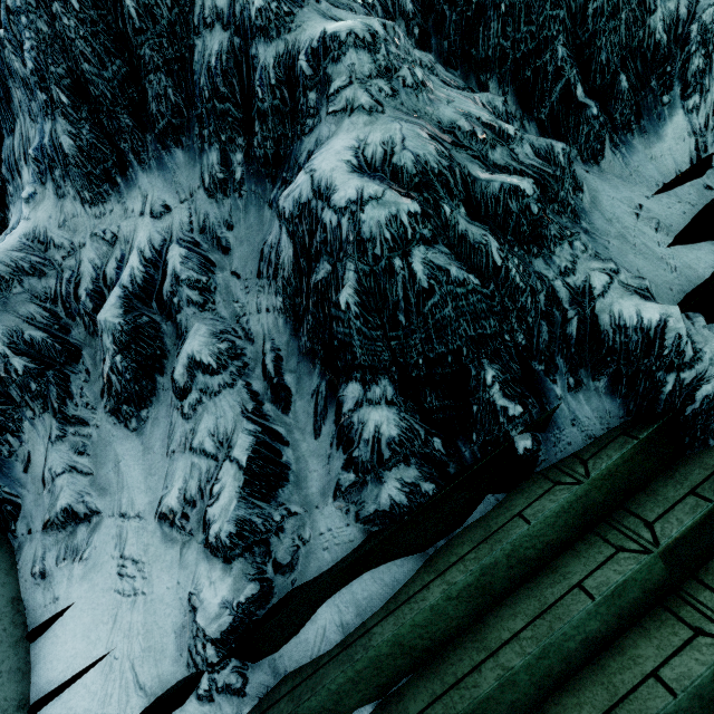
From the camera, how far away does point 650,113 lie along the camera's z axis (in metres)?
1.54

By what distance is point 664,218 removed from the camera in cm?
142

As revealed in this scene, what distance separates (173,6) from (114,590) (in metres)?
2.09

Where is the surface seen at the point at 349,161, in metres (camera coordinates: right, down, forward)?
(-0.02, -0.55, 1.01)

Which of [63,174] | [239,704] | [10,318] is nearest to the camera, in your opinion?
[239,704]

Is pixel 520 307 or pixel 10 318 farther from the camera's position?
pixel 10 318

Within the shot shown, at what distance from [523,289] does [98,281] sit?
5.20 feet

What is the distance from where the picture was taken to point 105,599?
1203mm

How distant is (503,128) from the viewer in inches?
46.4

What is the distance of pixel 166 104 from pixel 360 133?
89cm

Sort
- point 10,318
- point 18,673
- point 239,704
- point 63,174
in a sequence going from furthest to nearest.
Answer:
point 63,174 → point 10,318 → point 18,673 → point 239,704

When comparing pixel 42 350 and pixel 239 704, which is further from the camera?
pixel 42 350

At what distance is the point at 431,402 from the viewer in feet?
3.67

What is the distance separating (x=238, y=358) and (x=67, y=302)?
781mm

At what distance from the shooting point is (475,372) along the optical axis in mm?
1113

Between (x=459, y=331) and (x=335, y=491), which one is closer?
(x=459, y=331)

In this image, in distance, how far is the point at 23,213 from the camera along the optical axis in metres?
1.61

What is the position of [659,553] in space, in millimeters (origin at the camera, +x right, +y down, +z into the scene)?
(796, 517, 938)

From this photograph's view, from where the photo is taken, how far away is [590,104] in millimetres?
1438

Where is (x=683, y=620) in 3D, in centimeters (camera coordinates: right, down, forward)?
(83, 67, 91)

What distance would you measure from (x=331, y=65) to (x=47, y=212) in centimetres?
134

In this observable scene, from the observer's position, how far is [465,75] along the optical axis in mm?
1437

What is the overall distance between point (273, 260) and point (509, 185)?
0.79 meters
